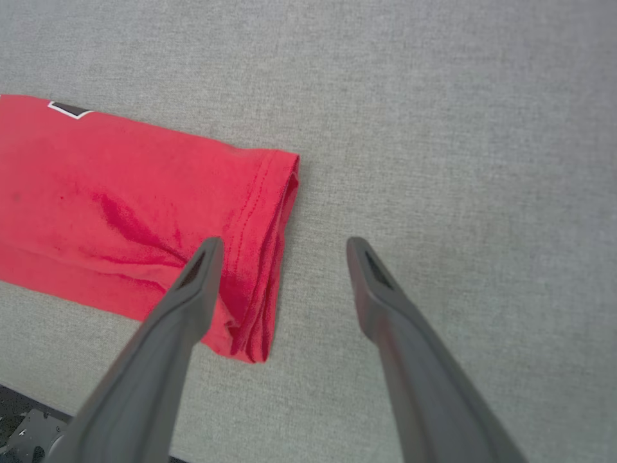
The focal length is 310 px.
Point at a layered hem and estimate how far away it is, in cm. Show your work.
Position in the image: (283, 187)
Endpoints: (233, 356), (288, 153)
Apparent span = sqrt((288 - 233)**2 + (356 - 153)**2) = 210 px
Physical span ~ 11.0 cm
Distance from the camera = focal length * physical span / apparent span = 310 * 11.0 / 210 = 16.2 cm
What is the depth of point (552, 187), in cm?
15.2
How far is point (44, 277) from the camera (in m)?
0.21
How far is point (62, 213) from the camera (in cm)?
18.8
